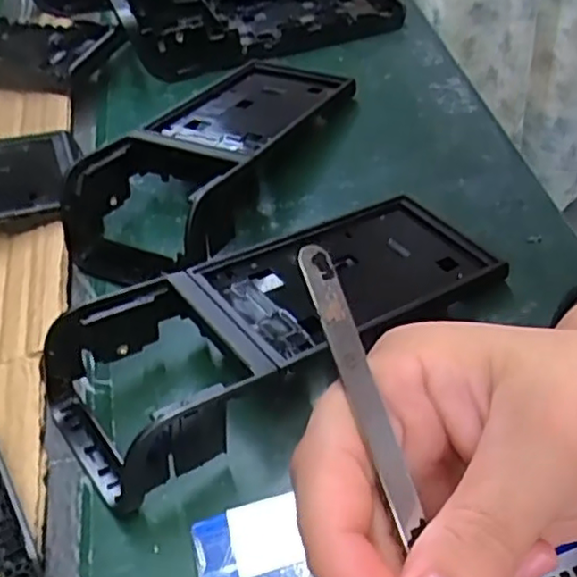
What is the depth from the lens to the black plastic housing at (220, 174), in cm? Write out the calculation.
Edges: (68, 252), (356, 87)
Physical size across the line of sight ≈ 19.5 cm
Apparent size = √((356 − 68)² + (252 − 87)²) = 332 px
Focal length ≈ 660 px
Distance from the camera = focal length × physical size ÷ apparent size = 660 × 19.5 ÷ 332 = 38.8 cm
